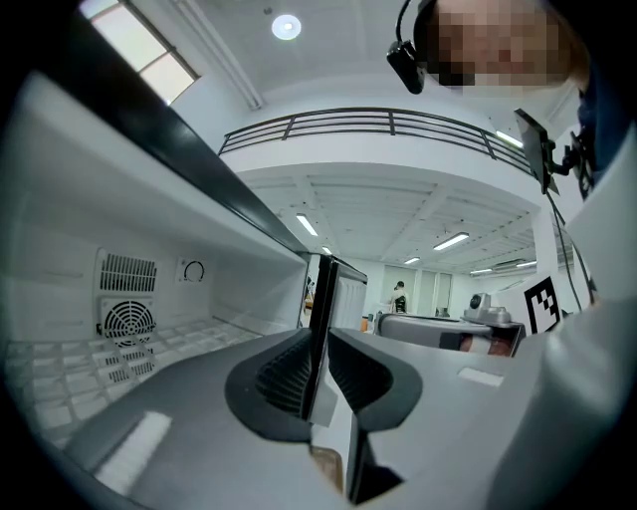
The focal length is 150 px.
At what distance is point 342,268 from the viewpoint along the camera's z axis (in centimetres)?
31.2

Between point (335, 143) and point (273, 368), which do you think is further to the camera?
point (335, 143)

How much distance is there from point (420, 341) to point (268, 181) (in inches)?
110.66

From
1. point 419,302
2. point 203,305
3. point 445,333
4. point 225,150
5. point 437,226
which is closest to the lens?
point 445,333

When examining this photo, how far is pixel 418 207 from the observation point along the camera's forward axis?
2.226 metres

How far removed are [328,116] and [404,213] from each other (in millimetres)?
2126

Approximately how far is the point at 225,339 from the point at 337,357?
217 mm

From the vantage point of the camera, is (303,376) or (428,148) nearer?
(303,376)

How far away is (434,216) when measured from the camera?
231.6 cm

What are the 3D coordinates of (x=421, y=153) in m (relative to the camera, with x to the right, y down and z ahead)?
(1.112, -1.094, 1.254)

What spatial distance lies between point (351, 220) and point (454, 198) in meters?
2.062

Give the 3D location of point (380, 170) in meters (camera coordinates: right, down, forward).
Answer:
(0.656, -0.892, 1.404)

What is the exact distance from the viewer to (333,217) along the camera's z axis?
11.099 feet

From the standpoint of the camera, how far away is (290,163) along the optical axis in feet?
5.250

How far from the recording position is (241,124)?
2.515m

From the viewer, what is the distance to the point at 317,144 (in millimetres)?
1604

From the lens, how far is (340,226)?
377.9 cm

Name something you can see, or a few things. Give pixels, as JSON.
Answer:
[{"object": "fan grille", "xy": [130, 320]}]
